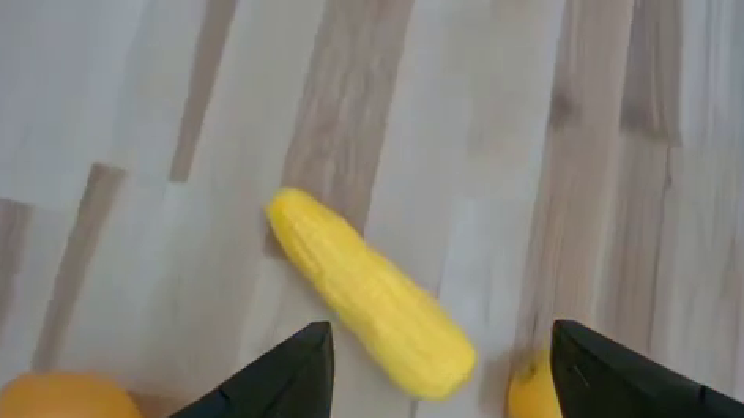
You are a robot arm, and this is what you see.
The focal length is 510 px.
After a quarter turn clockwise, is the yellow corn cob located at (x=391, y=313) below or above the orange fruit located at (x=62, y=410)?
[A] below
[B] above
[A]
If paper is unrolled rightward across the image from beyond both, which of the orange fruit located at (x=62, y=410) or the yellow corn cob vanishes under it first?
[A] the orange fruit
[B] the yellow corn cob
[A]
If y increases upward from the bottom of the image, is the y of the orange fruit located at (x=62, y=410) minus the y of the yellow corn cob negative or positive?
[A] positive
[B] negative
[B]
